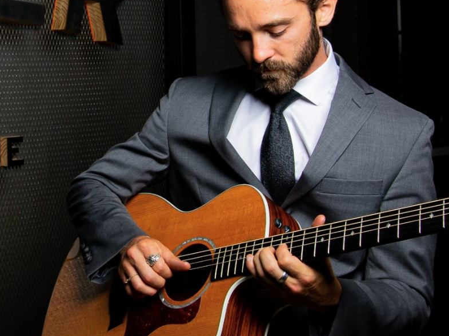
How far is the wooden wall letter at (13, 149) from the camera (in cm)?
234.4
